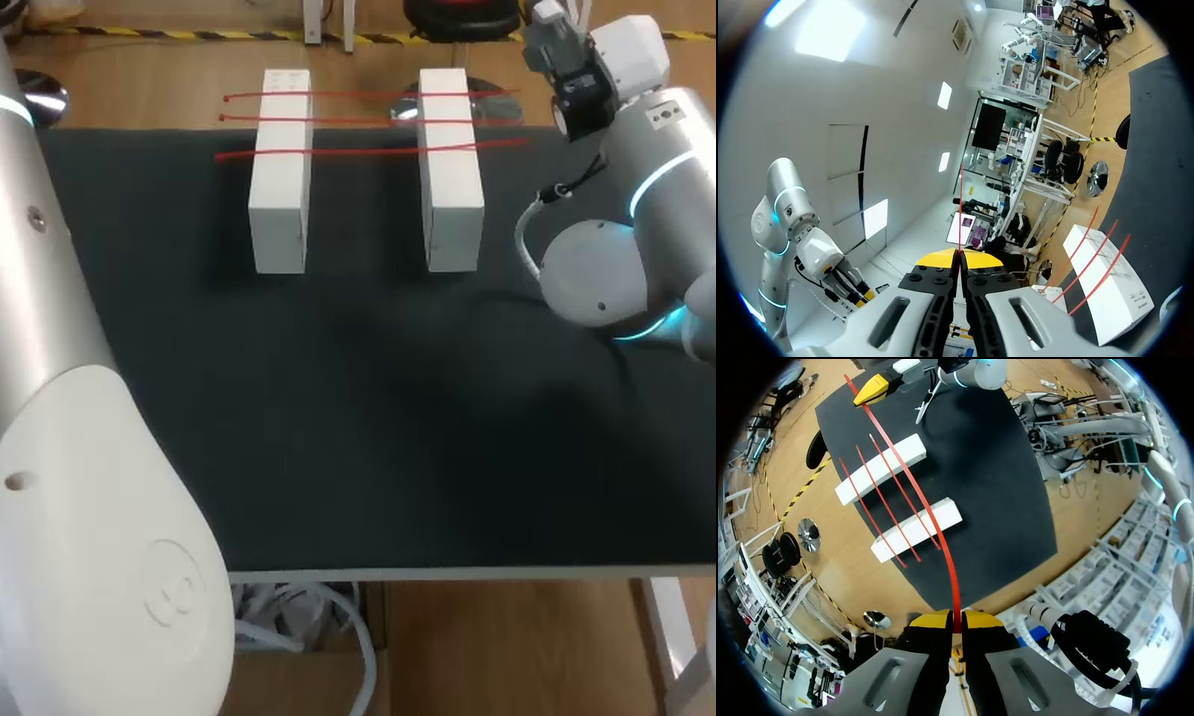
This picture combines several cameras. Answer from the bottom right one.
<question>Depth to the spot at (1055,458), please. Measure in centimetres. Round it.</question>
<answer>99 cm.</answer>
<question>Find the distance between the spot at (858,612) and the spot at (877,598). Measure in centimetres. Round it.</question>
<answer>45 cm.</answer>
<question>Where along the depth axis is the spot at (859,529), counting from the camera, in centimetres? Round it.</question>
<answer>121 cm.</answer>
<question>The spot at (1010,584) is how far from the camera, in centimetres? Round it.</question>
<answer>182 cm.</answer>
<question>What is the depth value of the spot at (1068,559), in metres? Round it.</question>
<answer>1.91 m.</answer>
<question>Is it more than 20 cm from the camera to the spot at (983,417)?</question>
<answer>Yes.</answer>
